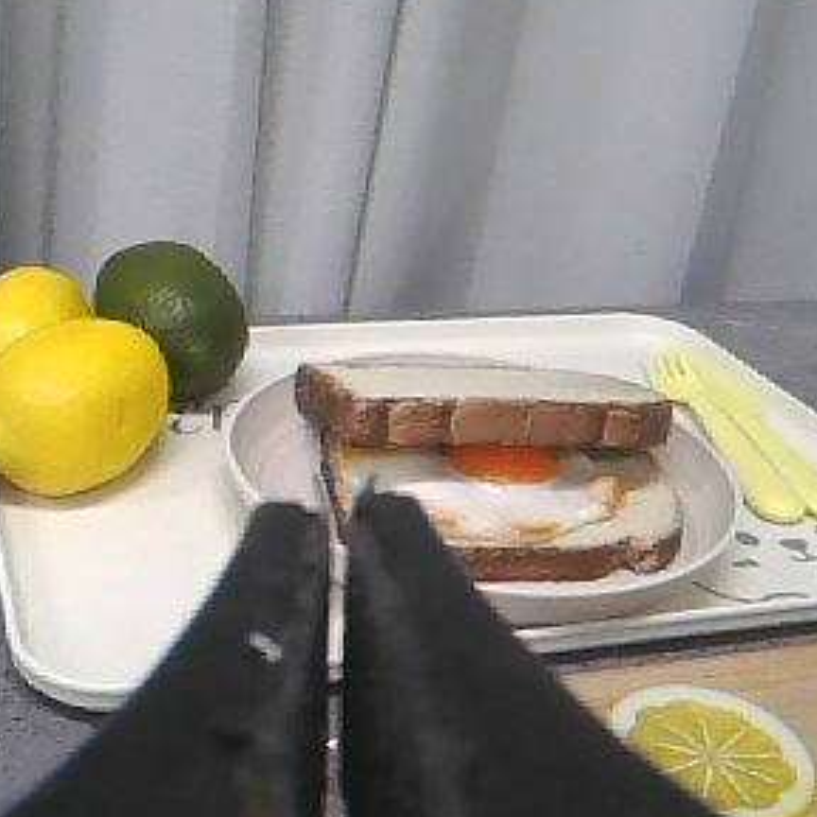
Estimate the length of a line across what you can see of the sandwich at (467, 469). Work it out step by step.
Actual span ≈ 13.8 cm
Edges: (321, 469), (662, 469)
Apparent span = 662 - 321 = 341 px
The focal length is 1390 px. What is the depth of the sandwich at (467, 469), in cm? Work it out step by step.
Distance from the camera = focal length × actual span / apparent span = 1390 × 13.8 / 341 = 56.3 cm
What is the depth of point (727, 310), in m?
0.818
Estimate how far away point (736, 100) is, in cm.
80.0
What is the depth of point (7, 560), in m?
0.490
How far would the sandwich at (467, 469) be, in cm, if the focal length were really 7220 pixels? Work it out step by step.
Distance from the camera = focal length × actual span / apparent span = 7220 × 13.8 / 341 = 292.2 cm
